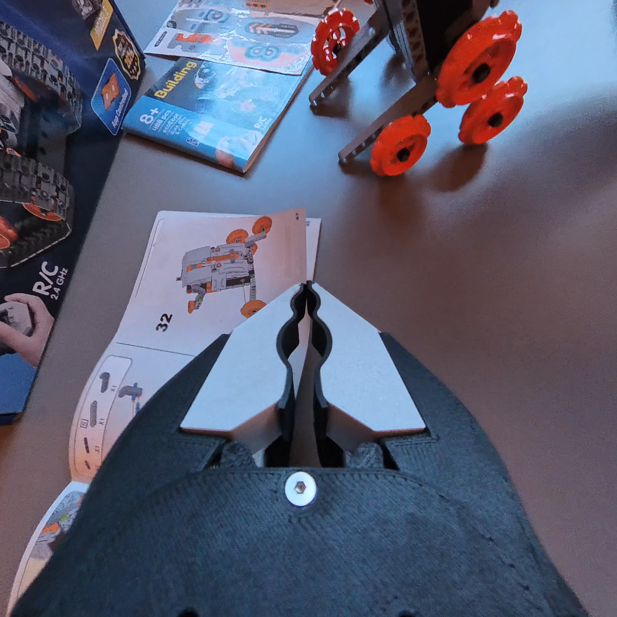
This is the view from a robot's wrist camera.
is the point at (398, 185) further away than 8 centimetres from cam
Answer: Yes.
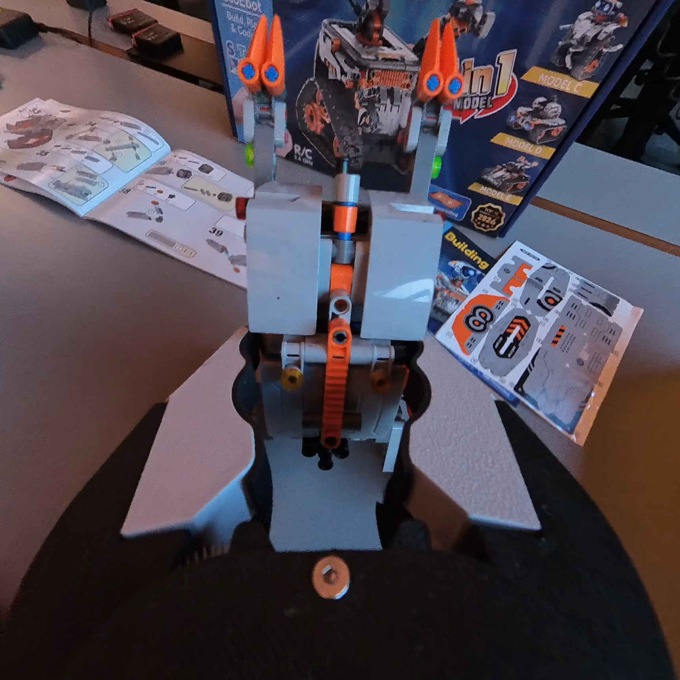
is the point at (438, 313) further away than 10 centimetres from cam
Answer: Yes.
